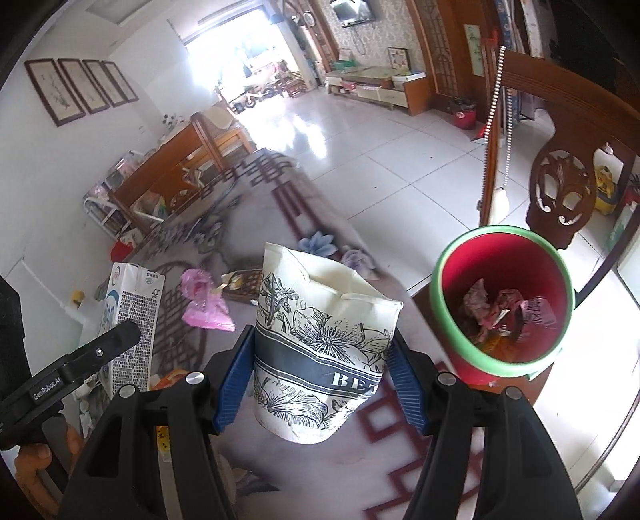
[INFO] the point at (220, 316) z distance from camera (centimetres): 31.2
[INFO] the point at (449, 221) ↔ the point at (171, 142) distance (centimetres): 130.6
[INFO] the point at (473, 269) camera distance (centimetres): 41.4
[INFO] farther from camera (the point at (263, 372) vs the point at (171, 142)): point at (171, 142)
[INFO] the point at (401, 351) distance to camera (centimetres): 9.6
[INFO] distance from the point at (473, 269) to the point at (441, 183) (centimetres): 117.5
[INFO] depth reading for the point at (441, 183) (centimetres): 134.7
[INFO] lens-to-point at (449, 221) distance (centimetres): 117.8
